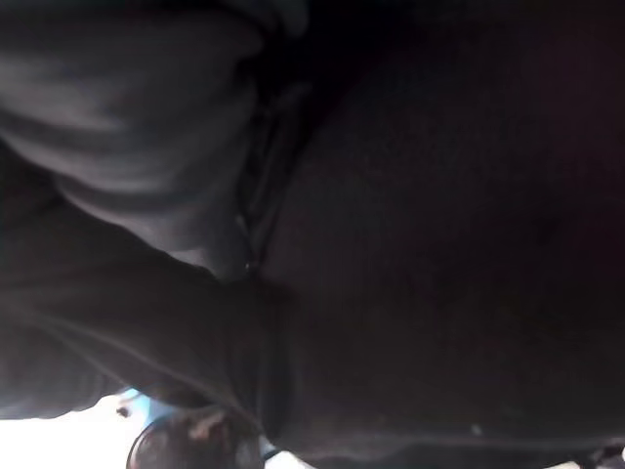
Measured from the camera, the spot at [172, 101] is 6.8 cm away.
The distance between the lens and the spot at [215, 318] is 10.5 cm.
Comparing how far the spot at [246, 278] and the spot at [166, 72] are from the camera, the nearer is the spot at [166, 72].
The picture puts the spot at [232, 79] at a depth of 7.1 cm.
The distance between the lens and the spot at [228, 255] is 8.1 cm.
